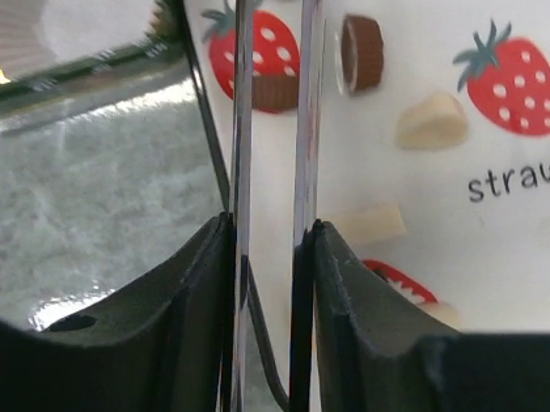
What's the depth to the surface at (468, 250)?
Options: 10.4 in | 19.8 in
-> 10.4 in
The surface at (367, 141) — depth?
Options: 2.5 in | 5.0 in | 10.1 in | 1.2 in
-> 10.1 in
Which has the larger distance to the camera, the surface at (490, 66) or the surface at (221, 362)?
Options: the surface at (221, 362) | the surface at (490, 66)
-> the surface at (490, 66)
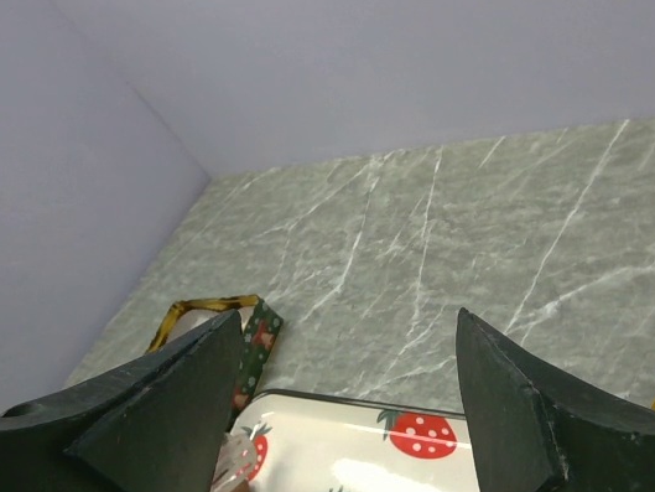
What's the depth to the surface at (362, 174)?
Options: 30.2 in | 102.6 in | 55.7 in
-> 30.2 in
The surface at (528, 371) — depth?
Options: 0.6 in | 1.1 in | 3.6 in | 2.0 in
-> 3.6 in
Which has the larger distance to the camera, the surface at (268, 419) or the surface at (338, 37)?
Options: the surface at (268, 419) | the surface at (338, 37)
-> the surface at (338, 37)
